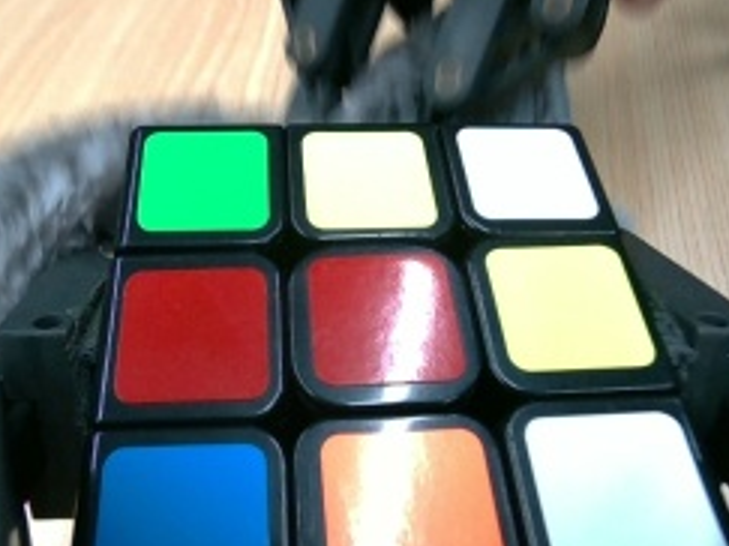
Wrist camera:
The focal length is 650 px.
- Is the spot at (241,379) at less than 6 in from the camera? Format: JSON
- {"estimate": true}
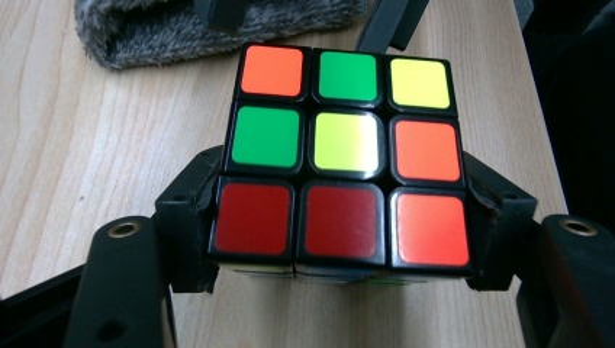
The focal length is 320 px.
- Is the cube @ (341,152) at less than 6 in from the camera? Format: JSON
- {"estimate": true}
